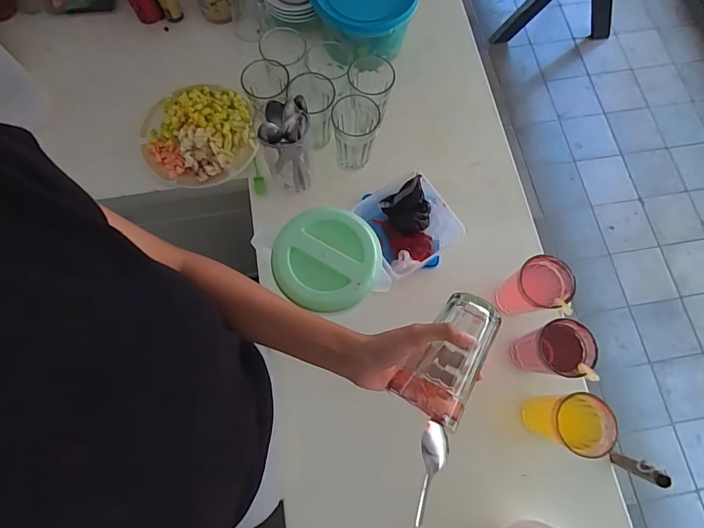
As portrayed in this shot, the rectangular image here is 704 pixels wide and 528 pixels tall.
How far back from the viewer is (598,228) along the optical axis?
1633 millimetres

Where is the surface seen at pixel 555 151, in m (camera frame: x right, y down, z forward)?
(0.905, -0.503, 1.742)

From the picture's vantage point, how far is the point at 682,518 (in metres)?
1.349

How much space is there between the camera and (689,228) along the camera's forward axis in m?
1.640

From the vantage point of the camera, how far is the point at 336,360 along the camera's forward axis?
397 millimetres

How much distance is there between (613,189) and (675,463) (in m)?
1.067

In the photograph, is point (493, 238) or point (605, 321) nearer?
point (493, 238)

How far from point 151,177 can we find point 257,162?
0.621 ft

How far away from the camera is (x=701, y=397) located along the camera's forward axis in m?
1.448

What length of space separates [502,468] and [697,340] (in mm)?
1416

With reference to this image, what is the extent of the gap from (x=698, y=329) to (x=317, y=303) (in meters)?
1.768

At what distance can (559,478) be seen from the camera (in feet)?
1.938

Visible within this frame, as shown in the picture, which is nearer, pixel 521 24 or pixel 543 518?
pixel 543 518

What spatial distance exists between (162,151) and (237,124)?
0.461 feet

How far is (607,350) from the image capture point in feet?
4.848

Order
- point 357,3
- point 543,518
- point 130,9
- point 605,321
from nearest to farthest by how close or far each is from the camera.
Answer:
1. point 543,518
2. point 357,3
3. point 130,9
4. point 605,321

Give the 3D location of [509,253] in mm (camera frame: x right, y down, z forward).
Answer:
(283, -19, 705)

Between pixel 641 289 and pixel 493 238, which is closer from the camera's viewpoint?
pixel 493 238

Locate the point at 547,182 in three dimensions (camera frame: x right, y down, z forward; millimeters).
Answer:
(863, -360, 1729)

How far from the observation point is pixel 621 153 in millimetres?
1731

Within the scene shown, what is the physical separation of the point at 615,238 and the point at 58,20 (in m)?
1.914

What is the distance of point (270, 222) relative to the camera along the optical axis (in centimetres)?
70.7

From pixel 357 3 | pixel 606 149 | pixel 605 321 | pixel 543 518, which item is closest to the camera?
pixel 543 518
